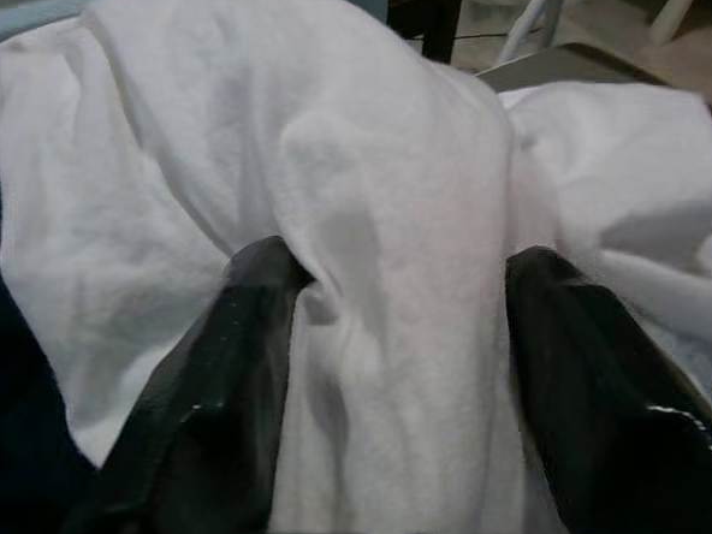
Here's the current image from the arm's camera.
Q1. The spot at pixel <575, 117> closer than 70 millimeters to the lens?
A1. No.

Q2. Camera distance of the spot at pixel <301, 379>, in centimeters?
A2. 7.6 centimeters or so.

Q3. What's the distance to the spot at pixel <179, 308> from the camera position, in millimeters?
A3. Roughly 103 millimeters from the viewpoint.

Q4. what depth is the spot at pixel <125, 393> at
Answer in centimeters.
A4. Looks like 9.9 centimeters.

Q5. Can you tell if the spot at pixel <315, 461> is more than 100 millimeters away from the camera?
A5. No.

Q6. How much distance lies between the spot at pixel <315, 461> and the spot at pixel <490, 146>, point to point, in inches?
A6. Around 2.5 inches.

